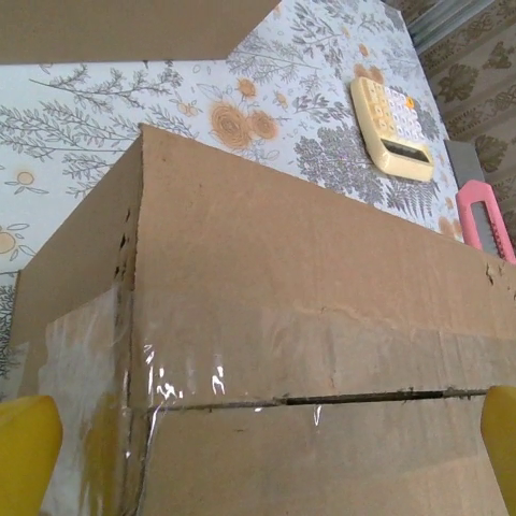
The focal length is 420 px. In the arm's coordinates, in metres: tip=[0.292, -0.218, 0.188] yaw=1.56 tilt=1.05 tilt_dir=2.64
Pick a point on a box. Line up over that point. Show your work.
Box: at (320, 312)
Going straight down, the gripper lands at: (253, 413)
Gap right in the picture ≈ 0.024 m
Gap up in the picture ≈ 0.029 m
Picture right, in the arm's axes = (cos(yaw), sin(yaw)) = (cos(1.56), sin(1.56)) = (0.011, 1.000)
Picture up, in the arm's axes = (-sin(yaw), cos(yaw)) = (-1.000, 0.011)
Move = gap right × picture right + gap up × picture up = 0.024 × (0.011, 1.000) + 0.029 × (-1.000, 0.011) = (-0.029, 0.024) m
New position = tip + move = (0.292, -0.218) + (-0.029, 0.024) = (0.263, -0.194) m
Length of the move = √((-0.029)² + 0.024²) = 0.038 m
Lined up already (within 0.02 m)? 0.038 ≥ 0.02, so no
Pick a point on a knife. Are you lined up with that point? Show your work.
Knife: at (482, 214)
Going straight down, the gripper lands at: (253, 413)
Gap right in the picture ≈ 0.213 m
Gap up in the picture ≈ 0.137 m
Picture right, in the arm's axes = (cos(yaw), sin(yaw)) = (cos(1.56), sin(1.56)) = (0.011, 1.000)
Picture up, in the arm's axes = (-sin(yaw), cos(yaw)) = (-1.000, 0.011)
Move = gap right × picture right + gap up × picture up = 0.213 × (0.011, 1.000) + 0.137 × (-1.000, 0.011) = (-0.135, 0.215) m
New position = tip + move = (0.292, -0.218) + (-0.135, 0.215) = (0.157, -0.003) m
Length of the move = √((-0.135)² + 0.215²) = 0.254 m
Lined up (within 0.02 m)? 0.254 ≥ 0.02, so no
